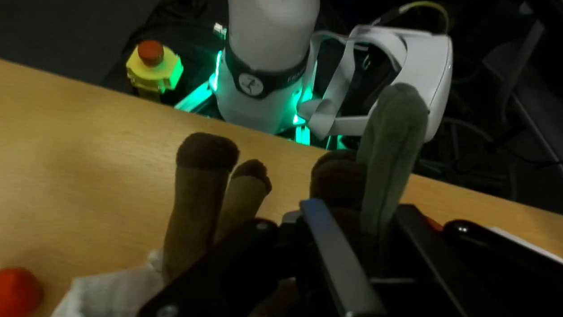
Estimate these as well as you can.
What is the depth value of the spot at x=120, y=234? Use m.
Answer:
0.346
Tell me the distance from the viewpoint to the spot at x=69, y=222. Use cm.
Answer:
34.6
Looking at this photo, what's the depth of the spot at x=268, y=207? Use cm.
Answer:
38.0
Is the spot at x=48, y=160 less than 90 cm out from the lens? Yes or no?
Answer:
Yes.
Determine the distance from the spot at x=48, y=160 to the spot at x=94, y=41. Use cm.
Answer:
121.4
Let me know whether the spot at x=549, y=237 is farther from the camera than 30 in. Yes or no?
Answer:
No.
